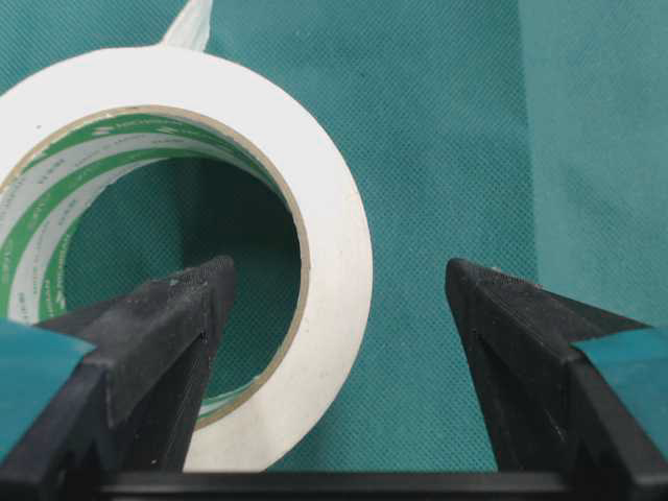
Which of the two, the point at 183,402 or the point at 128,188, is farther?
the point at 128,188

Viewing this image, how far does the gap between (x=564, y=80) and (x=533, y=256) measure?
0.197ft

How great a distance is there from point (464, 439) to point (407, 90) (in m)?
0.11

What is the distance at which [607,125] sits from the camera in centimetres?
21.9

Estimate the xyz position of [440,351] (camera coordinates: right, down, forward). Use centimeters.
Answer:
(3.7, 3.3, 20.7)

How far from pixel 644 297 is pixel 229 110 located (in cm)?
14.6

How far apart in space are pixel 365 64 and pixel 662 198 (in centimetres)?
10.7

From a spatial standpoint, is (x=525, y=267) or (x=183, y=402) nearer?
(x=183, y=402)

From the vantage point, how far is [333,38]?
0.22 m

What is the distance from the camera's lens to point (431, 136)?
0.22 meters

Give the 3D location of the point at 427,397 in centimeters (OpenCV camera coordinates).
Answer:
(3.2, 4.7, 20.5)

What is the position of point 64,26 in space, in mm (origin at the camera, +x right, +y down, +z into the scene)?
(-84, -72, 216)

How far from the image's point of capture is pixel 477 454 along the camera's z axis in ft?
0.66

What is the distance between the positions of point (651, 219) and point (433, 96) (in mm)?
81

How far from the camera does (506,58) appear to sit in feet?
0.73

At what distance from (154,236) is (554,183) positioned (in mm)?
130

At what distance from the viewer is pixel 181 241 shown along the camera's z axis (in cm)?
20.4

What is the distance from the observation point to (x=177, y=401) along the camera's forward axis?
12.7 cm

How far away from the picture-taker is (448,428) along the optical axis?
0.669 feet

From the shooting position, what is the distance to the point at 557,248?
215mm

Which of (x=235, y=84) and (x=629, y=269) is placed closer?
(x=235, y=84)
